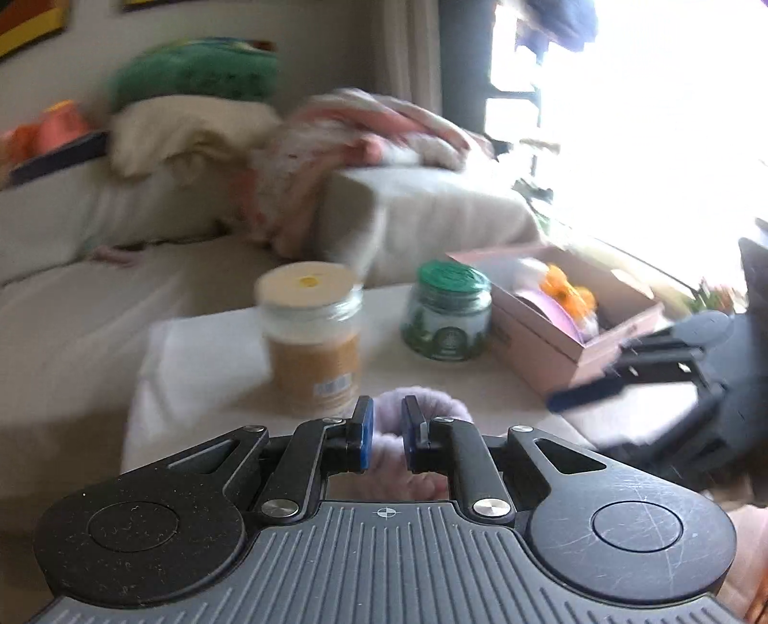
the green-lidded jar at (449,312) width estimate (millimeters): 75
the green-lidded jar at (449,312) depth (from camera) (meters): 0.30
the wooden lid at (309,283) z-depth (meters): 0.25
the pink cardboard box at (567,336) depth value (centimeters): 26
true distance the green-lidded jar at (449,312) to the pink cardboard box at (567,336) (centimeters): 10
